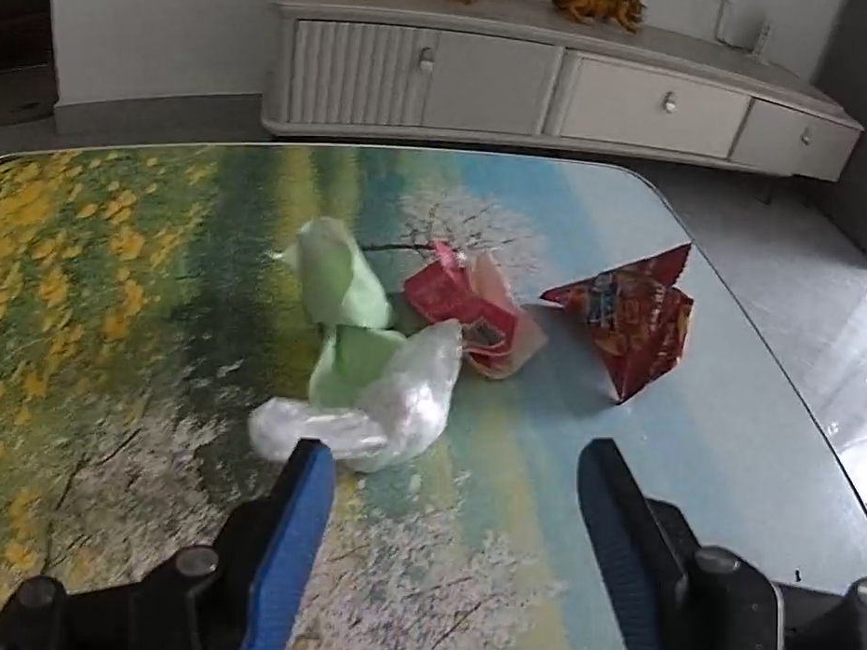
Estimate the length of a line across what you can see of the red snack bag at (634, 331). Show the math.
True size: about 5.9 cm
Endpoints: (614, 269), (651, 380)
Size in pixels = sqrt((651 - 614)^2 + (380 - 269)^2) = 117 px
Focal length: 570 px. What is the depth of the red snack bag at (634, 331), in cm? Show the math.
Distance from the camera = focal length * true size / size in pixels = 570 * 5.9 / 117 = 28.7 cm
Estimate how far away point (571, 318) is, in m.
0.325
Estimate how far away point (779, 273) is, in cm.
135.9
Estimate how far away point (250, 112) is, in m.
1.323
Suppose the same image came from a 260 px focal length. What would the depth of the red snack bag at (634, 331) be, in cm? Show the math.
Distance from the camera = focal length * true size / size in pixels = 260 * 5.9 / 117 = 13.1 cm
